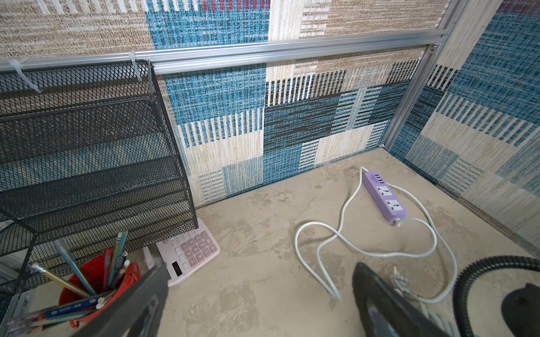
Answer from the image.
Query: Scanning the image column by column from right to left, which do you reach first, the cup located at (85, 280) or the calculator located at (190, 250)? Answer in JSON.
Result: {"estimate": "the calculator"}
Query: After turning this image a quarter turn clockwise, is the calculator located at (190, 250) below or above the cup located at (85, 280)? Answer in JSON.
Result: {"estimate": "below"}
